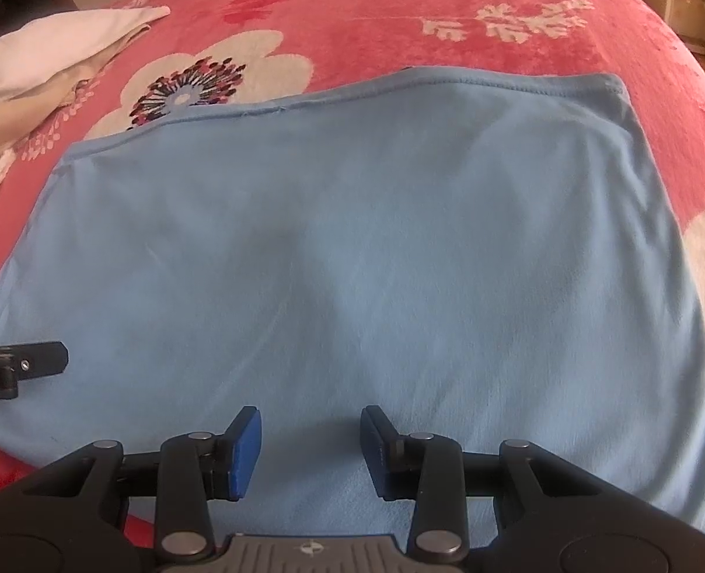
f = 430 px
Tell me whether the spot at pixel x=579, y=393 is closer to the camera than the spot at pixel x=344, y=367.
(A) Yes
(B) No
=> A
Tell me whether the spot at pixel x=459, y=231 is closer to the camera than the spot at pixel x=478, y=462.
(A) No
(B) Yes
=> A
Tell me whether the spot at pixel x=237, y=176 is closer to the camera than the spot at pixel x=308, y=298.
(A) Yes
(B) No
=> B
